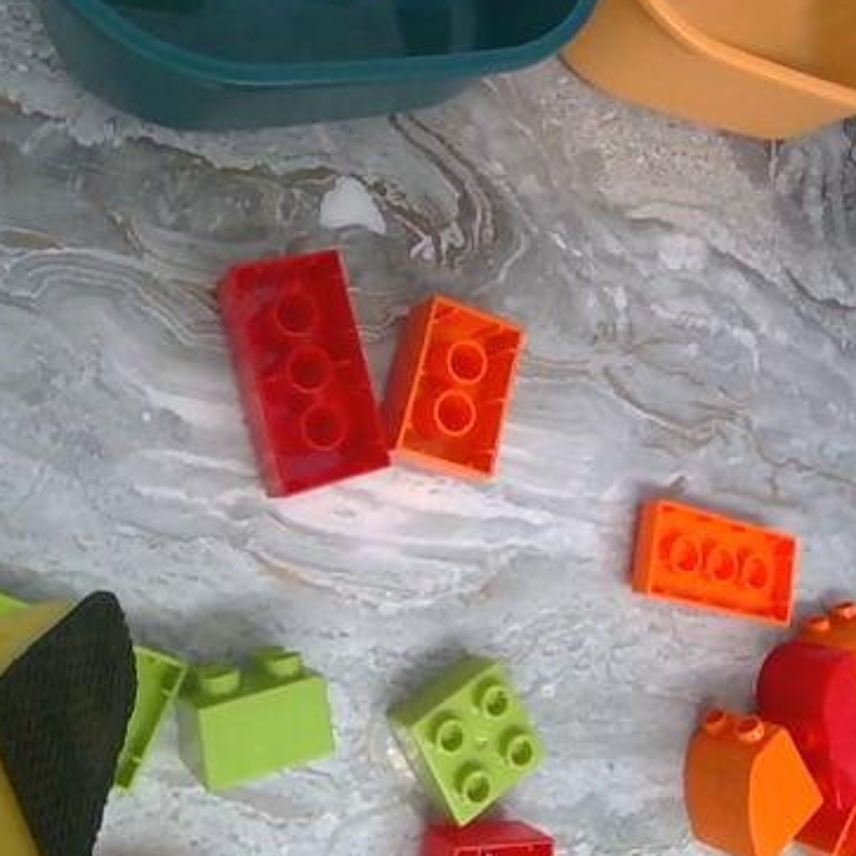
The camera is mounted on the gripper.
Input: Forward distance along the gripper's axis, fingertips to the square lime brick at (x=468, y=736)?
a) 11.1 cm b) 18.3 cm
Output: a) 11.1 cm
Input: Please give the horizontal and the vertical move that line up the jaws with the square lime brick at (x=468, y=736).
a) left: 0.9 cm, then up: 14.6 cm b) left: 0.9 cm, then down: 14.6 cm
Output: b) left: 0.9 cm, then down: 14.6 cm
